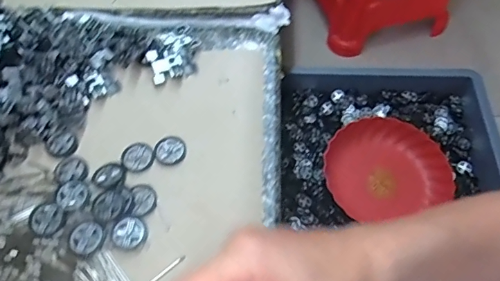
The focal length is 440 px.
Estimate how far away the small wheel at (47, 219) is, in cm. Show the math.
Edges: (28, 219), (65, 219)
Actual span ≈ 3.0 cm
Span in pixels = 65 - 28 = 37 px
Depth = focal length × actual span / span in pixels = 440 × 3.0 / 37 = 35.7 cm
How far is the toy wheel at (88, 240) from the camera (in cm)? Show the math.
Edges: (68, 239), (102, 239)
Actual span ≈ 2.7 cm
Span in pixels = 102 - 68 = 34 px
Depth = focal length × actual span / span in pixels = 440 × 2.7 / 34 = 34.9 cm
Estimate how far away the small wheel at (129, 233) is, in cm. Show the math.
Edges: (111, 233), (147, 233)
Actual span ≈ 2.8 cm
Span in pixels = 147 - 111 = 36 px
Depth = focal length × actual span / span in pixels = 440 × 2.8 / 36 = 34.2 cm
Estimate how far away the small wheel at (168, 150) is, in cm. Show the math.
Edges: (153, 150), (186, 150)
Actual span ≈ 2.9 cm
Span in pixels = 186 - 153 = 33 px
Depth = focal length × actual span / span in pixels = 440 × 2.9 / 33 = 38.7 cm
